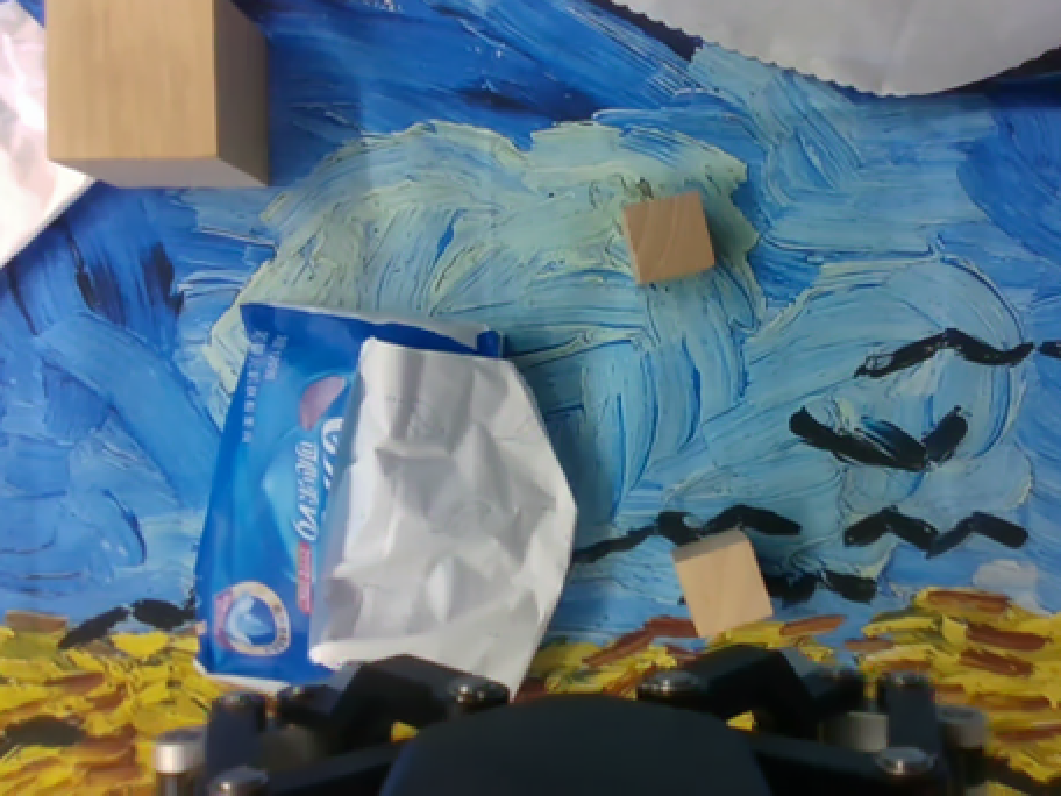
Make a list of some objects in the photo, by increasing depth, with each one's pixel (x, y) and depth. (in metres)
blue tissue packet: [285, 420], 0.372 m
crumpled white paper: [450, 524], 0.382 m
wooden cube: [668, 238], 0.397 m
wooden cube: [720, 576], 0.398 m

